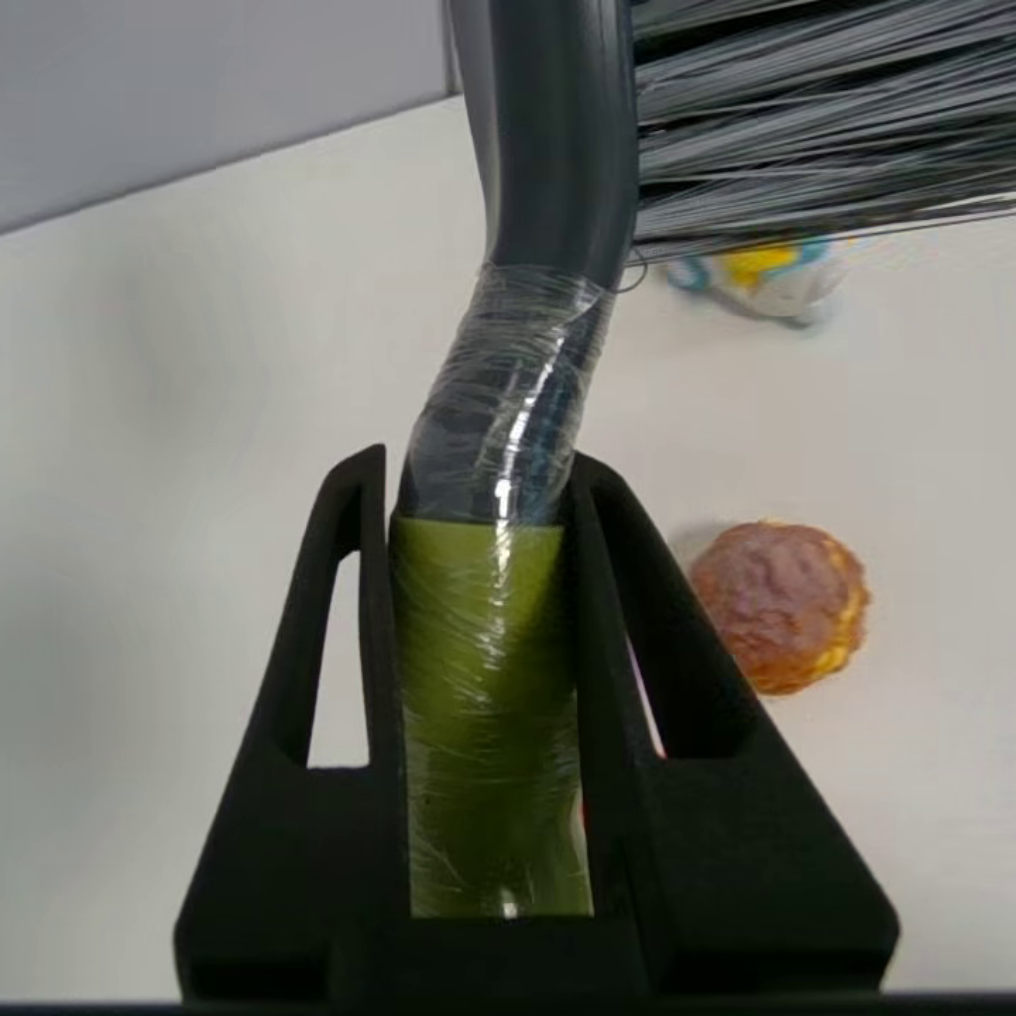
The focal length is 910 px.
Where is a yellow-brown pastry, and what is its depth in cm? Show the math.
Location: (775, 576)
Opposite edges: (749, 524), (827, 673)
Span in the image = √((827 - 749)² + (673 - 524)²) = 168 px
True span ≈ 6.9 cm
Distance from the camera = focal length × true span / span in the image = 910 × 6.9 / 168 = 37.4 cm
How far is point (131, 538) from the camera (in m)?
0.484
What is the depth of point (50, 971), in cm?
42.0
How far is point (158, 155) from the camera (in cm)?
53.3
